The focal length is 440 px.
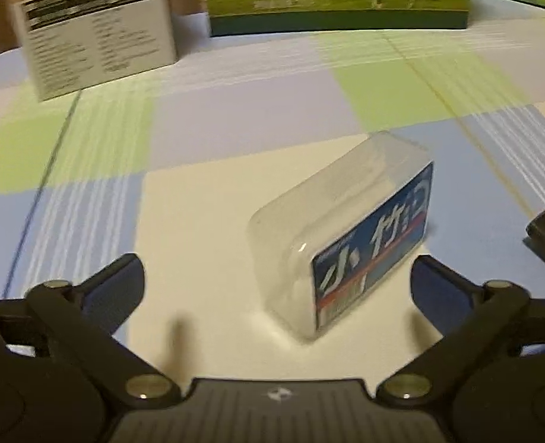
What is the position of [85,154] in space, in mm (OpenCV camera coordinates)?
(-131, -44, 288)

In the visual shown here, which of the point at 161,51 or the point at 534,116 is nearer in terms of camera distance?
the point at 534,116

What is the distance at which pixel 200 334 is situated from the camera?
190 millimetres

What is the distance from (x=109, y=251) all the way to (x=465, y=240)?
0.612 ft

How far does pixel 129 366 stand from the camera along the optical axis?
0.070 m

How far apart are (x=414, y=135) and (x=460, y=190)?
5.8 cm

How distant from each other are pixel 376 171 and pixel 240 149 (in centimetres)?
12.7

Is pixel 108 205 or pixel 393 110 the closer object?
pixel 108 205

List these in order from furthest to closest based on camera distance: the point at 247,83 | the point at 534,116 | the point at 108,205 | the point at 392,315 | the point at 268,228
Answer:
the point at 247,83, the point at 534,116, the point at 108,205, the point at 392,315, the point at 268,228

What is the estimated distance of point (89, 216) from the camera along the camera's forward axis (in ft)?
0.802

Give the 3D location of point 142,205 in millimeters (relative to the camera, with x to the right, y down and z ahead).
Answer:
(-75, -8, 250)

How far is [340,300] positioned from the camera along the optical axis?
17.6cm

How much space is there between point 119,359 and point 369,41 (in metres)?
0.390

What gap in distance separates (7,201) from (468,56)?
396 millimetres

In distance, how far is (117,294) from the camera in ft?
0.413

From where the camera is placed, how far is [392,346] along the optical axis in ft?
0.589

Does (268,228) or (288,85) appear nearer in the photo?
(268,228)

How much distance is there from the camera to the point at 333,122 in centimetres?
29.7

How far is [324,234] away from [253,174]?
4.65 inches

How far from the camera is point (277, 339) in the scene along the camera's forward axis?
0.187 metres

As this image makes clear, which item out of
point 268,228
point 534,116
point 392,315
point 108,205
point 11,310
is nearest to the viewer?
point 11,310

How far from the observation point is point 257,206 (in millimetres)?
244

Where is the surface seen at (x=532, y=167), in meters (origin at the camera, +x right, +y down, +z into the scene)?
(0.167, -0.029, 0.249)
